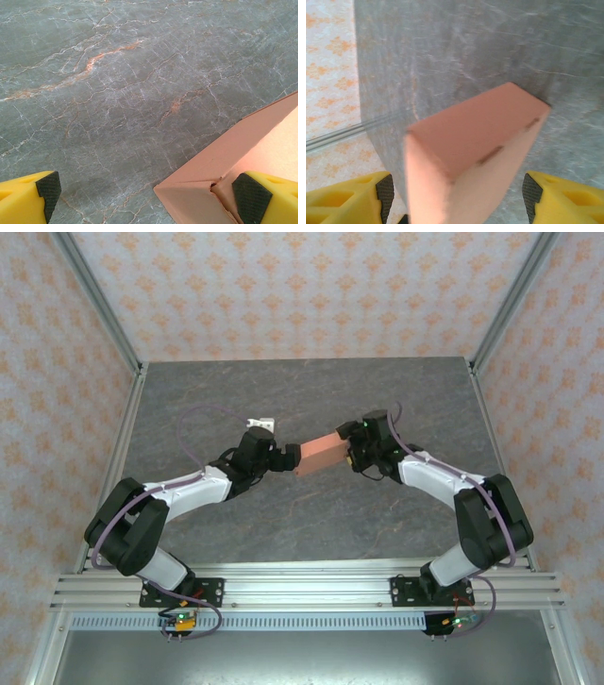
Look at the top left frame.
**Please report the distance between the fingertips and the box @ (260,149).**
Close to 8.4 cm.

